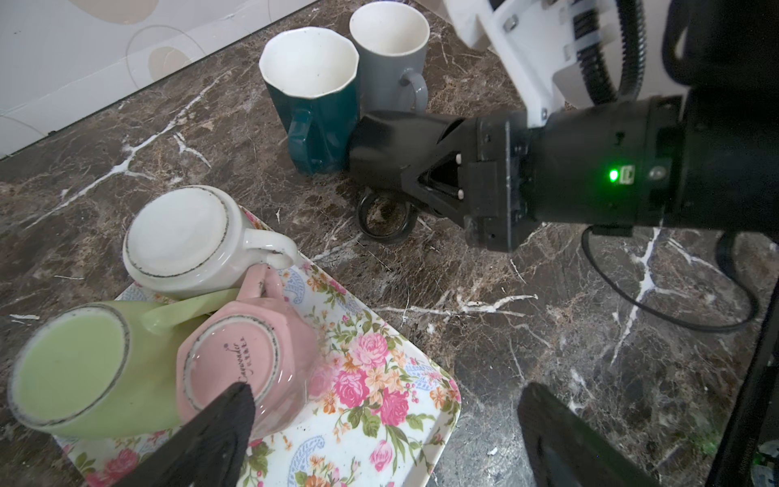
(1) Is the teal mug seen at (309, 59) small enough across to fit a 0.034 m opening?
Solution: No
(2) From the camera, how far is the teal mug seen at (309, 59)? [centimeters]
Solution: Around 24.8 cm
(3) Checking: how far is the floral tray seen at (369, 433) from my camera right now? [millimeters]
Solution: Around 227 mm
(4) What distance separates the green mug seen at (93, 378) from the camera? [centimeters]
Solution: Around 14.2 cm
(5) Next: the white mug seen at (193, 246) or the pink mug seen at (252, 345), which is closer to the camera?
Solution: The pink mug
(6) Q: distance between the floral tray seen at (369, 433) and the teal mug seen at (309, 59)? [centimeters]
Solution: Around 31.1 cm
